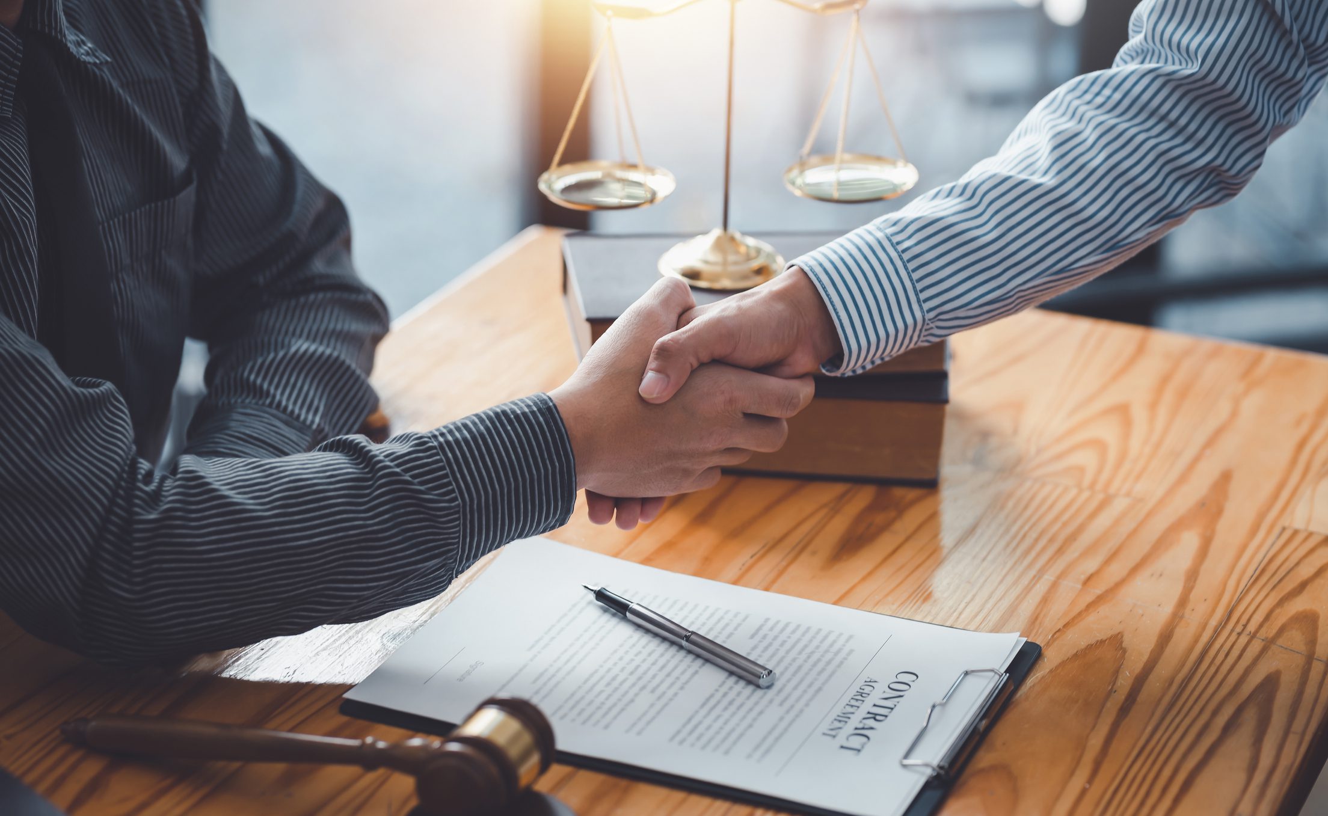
### Would you say the shirt cuff near (509, 474) or the scale pan near (605, 184) is farther from the camera?
the scale pan

### Would you say the metal pen or the stack of book is farther from the camera?
the stack of book

### Would you say the surface at (76, 271) or the gavel handle is farther from the camera?
the surface at (76, 271)

### Would you say the clipboard clip near (967, 734) or the surface at (1063, 115) is farther from the camera?
the surface at (1063, 115)

### Camera distance of the surface at (568, 647), in m?
approx. 1.042 m

### How far off is the surface at (683, 677) from whoever took this picture, in m?
approx. 1.014 m

### Determine the distance from the stack of book near (839, 408) to the scale pan near (605, 184). [m]
approx. 0.269 m

### The gavel handle near (219, 742) is how far from the metal pen near (687, 638), in m?
approx. 0.278 m

